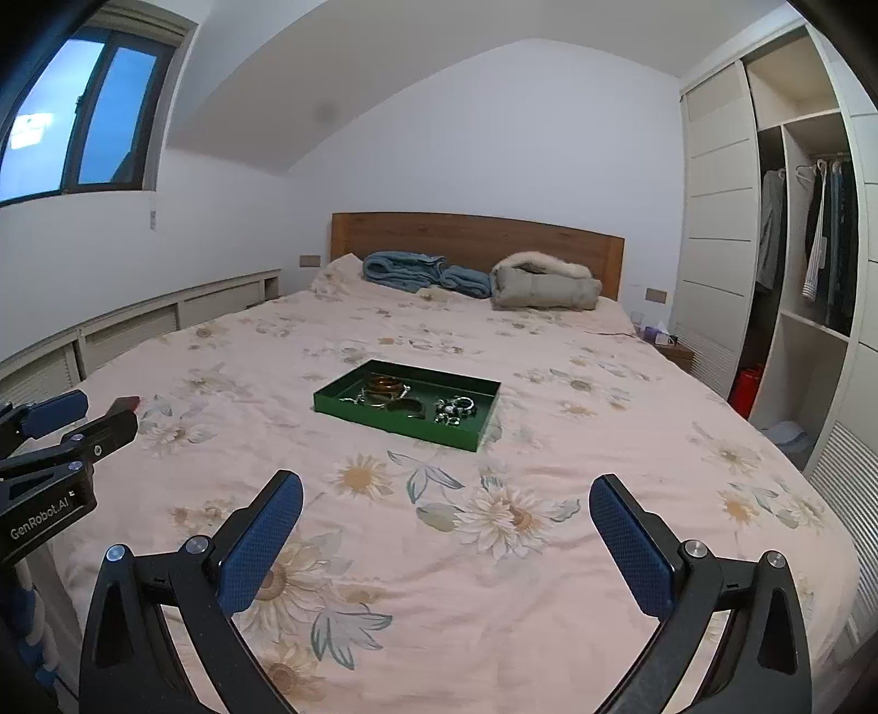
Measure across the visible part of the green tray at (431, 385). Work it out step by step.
True size ≈ 31.0 cm
Edges: (331, 382), (489, 417)
Size in pixels = √((489 − 331)² + (417 − 382)²) = 162 px
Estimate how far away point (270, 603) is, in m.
0.227
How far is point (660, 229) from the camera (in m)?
1.758
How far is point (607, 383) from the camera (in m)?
0.807
